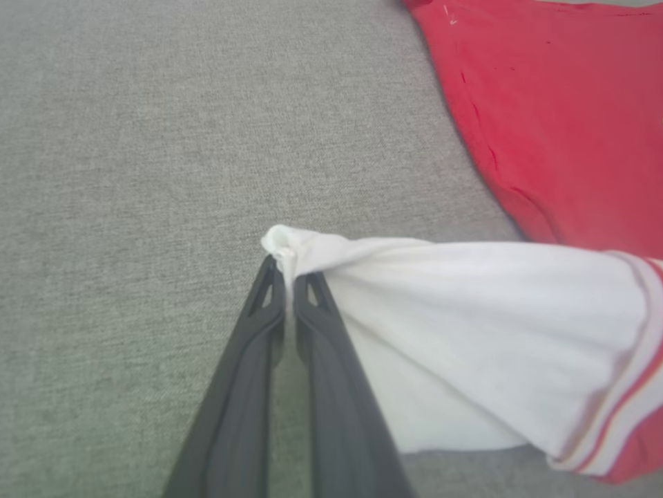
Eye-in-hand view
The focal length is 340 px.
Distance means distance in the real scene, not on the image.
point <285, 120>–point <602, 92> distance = 187 mm
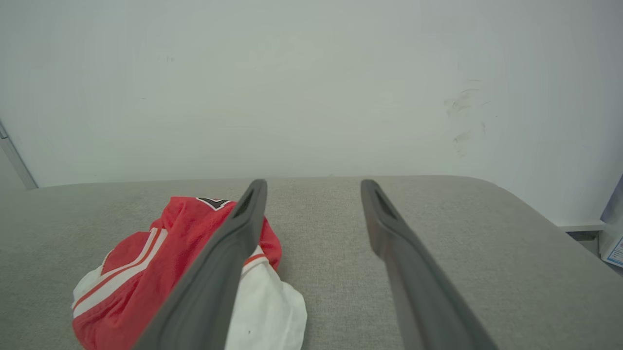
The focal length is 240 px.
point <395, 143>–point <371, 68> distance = 207 mm
